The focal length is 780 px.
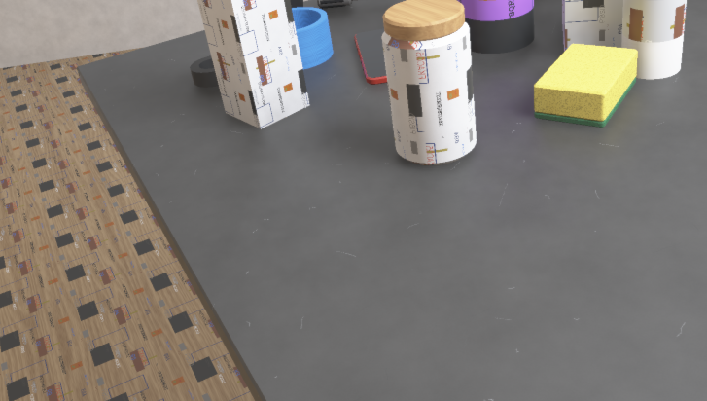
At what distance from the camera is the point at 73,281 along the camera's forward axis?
2.18 metres

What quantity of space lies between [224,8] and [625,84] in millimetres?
401

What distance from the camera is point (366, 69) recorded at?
0.90 metres

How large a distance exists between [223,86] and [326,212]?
0.816ft

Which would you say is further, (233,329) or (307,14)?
(307,14)

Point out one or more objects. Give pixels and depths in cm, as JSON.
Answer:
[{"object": "box", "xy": [592, 4], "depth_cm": 82.3}, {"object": "jar", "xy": [430, 80], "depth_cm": 66.1}, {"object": "sponge", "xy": [585, 85], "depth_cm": 72.7}]

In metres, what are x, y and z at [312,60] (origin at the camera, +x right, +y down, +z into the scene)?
(-0.049, -0.168, 0.946)

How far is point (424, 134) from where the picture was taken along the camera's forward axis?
690mm

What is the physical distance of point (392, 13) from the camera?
2.200 feet

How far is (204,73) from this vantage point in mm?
931

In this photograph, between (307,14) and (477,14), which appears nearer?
(477,14)

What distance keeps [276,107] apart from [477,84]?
21.8cm

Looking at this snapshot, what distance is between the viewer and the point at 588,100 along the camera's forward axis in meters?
0.72

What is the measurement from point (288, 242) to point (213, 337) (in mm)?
1321

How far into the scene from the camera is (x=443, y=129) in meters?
0.69

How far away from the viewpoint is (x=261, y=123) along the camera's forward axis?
2.695 feet

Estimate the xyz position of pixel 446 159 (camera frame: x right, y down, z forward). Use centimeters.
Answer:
(8.4, -3.7, 70.2)
